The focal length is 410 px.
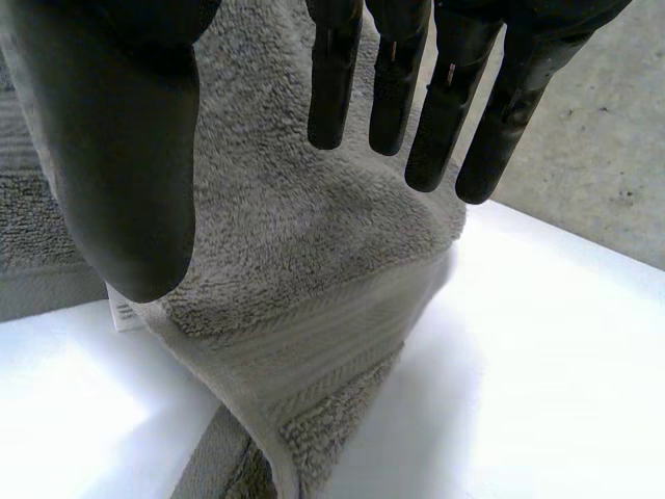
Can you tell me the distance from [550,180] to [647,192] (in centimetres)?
11.7

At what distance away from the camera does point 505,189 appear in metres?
0.630

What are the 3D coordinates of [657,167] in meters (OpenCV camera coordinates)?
(0.421, -0.100, 0.519)

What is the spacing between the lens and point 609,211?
1.832 feet

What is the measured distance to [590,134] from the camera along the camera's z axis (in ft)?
1.811

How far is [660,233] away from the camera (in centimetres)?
53.1

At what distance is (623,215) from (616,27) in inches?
9.48

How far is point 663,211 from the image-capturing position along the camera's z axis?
0.524 meters

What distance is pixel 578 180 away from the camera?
572mm

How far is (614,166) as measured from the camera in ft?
1.785

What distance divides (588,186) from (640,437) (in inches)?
14.88

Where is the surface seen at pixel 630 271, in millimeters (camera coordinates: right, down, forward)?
(377, 32, 508)

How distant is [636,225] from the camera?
544 millimetres

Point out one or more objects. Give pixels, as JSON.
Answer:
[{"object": "small white label", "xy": [123, 309]}]

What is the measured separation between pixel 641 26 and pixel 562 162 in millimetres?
178
